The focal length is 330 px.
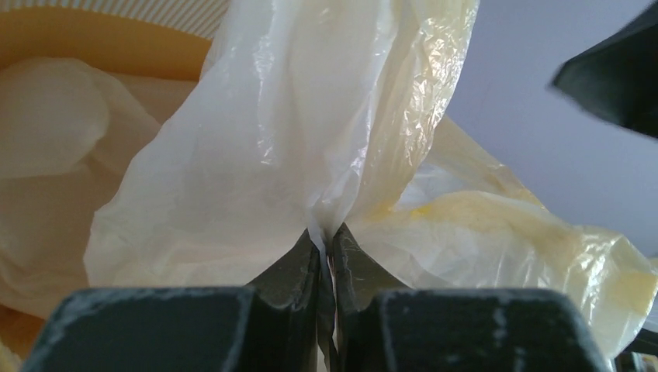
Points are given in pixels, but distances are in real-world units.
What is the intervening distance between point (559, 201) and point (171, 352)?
0.79m

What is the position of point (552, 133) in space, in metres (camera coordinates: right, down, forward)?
(0.408, -0.099, 0.607)

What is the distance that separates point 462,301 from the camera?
3.2cm

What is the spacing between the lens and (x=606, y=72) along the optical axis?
6.64 inches

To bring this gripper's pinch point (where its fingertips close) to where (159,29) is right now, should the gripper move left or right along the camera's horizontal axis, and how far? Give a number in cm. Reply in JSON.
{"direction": "left", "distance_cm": 12.8}

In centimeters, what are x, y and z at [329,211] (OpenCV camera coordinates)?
(-0.1, 1.0, 13.8)

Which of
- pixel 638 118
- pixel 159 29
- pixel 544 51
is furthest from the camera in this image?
pixel 544 51

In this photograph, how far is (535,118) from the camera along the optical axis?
0.61 m

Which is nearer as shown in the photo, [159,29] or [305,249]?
[305,249]

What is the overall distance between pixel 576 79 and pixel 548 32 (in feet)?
1.59

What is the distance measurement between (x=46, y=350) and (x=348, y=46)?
0.14 m

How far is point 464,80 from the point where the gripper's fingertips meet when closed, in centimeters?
59.8

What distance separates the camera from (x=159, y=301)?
0.03 m

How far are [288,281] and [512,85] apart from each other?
0.66 metres

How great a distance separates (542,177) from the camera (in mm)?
655

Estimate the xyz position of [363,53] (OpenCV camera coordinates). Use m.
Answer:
(0.014, -0.058, 0.145)

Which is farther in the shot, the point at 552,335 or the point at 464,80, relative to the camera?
the point at 464,80

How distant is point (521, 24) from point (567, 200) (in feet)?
1.15

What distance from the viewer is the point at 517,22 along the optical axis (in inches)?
21.81

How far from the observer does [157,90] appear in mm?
310

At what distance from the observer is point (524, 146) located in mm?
644

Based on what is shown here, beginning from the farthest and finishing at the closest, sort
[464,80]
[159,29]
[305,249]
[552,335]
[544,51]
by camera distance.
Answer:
1. [464,80]
2. [544,51]
3. [159,29]
4. [305,249]
5. [552,335]

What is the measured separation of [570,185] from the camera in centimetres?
63.8

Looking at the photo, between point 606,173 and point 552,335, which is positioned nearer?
point 552,335

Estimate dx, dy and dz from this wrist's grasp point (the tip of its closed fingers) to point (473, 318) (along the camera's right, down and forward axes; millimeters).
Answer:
(15, -5, -118)

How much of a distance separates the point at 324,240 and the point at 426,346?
0.333 ft

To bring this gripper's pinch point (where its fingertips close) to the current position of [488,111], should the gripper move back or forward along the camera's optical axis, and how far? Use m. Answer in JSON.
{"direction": "forward", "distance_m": 0.498}
